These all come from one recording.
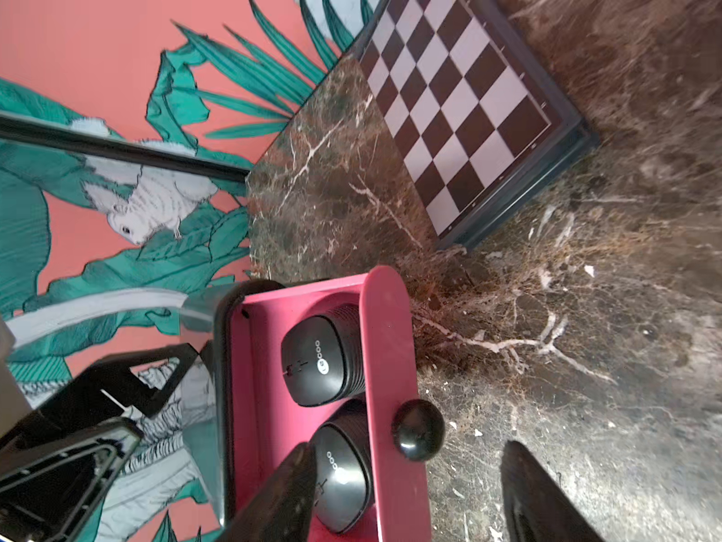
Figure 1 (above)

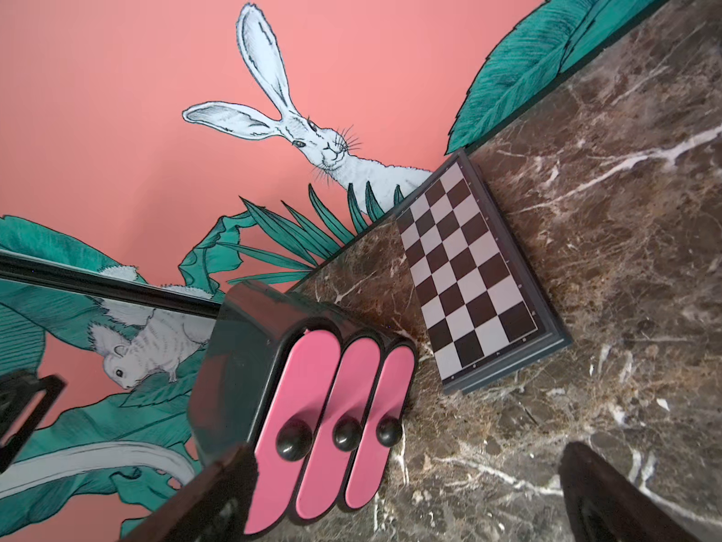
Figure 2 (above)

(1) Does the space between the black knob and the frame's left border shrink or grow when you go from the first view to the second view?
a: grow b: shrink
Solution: b
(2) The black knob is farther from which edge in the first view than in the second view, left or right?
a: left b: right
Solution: a
